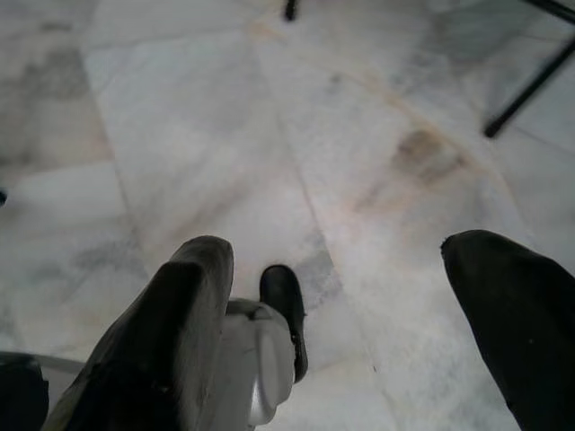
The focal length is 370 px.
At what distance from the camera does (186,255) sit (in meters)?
0.082

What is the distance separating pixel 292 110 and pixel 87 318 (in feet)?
1.854

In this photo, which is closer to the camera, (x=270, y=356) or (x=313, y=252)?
(x=270, y=356)

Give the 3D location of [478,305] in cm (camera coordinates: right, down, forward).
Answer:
(4.4, 2.3, 8.4)

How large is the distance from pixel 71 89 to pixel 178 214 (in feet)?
1.169

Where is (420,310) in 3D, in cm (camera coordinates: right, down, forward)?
(23.6, 17.9, 63.9)

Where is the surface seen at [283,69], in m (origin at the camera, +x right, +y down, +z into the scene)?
(-0.007, -0.264, 0.687)

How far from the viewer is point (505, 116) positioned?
64.7 centimetres

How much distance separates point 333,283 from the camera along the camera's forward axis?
65.6cm

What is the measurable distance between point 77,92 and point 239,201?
41.6 centimetres

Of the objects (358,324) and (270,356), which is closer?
(270,356)

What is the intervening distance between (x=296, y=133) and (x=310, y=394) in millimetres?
479

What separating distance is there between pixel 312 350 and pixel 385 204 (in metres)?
0.297

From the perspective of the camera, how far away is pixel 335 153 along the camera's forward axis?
2.202 feet

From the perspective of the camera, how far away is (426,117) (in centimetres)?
66.3

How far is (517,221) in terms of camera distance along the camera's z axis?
2.101ft

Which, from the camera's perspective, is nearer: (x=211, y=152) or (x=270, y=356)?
(x=270, y=356)

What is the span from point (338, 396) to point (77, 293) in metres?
0.536

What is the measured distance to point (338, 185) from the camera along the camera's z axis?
0.667m

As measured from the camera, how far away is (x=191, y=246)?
90 millimetres

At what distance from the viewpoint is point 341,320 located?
0.651 metres
